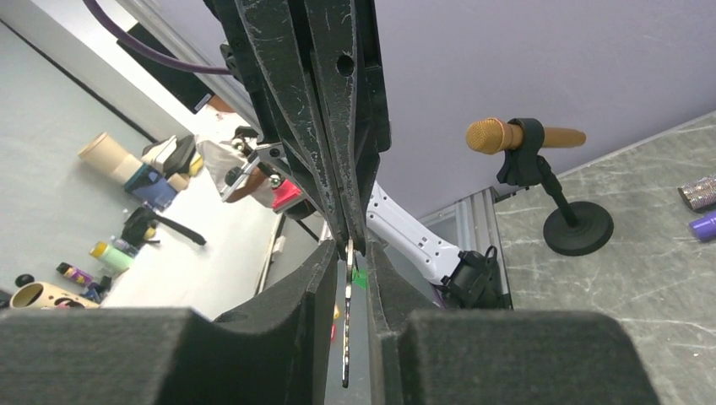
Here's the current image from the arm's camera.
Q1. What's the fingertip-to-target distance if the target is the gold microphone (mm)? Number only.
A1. 387

